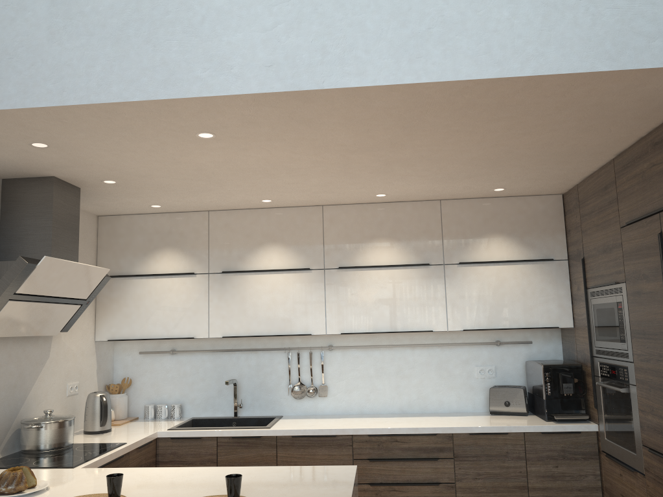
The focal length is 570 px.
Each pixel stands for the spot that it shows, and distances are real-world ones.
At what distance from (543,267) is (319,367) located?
180 centimetres

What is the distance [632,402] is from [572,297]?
102 centimetres

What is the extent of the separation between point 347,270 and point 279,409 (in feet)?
3.97

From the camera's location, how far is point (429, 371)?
4.33m

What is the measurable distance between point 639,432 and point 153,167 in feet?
9.69

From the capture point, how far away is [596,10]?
2.12m

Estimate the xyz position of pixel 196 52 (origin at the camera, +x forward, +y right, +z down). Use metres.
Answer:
(2.24, -0.53, -0.76)

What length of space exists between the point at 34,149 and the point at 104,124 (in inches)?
21.5

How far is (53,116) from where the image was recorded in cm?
237

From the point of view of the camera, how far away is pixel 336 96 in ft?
7.37

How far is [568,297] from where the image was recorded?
400 cm

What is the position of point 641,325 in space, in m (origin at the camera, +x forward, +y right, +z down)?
(2.94, 1.59, 0.40)

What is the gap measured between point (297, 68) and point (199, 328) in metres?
2.52

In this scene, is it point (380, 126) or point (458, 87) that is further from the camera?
point (380, 126)

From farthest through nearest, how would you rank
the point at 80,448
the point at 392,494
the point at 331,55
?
the point at 392,494 → the point at 80,448 → the point at 331,55

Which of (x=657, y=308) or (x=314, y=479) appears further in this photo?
(x=657, y=308)

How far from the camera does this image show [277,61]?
2200mm

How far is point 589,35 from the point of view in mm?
2107

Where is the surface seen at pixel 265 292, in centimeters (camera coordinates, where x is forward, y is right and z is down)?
(419, -48, 32)

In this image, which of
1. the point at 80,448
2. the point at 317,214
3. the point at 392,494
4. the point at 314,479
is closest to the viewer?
the point at 314,479

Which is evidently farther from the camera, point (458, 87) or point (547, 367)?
point (547, 367)

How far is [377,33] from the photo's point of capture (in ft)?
7.15

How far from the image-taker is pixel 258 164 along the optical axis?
3149 mm
